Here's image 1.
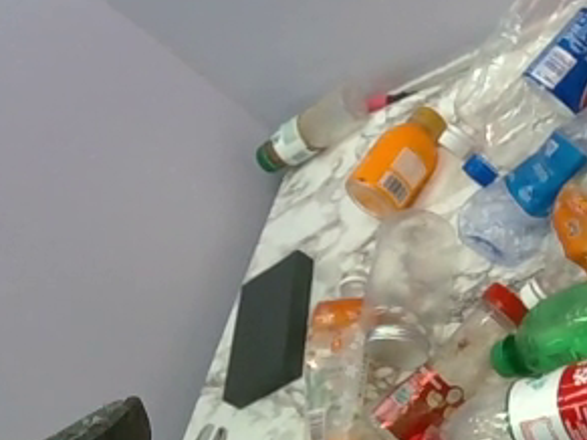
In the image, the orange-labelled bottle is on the right.
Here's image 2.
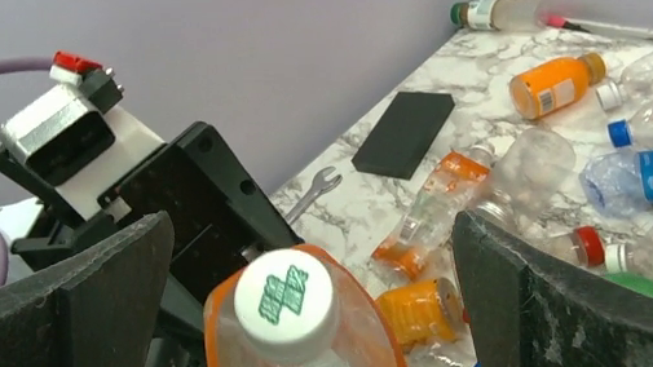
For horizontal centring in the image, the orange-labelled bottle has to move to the left.
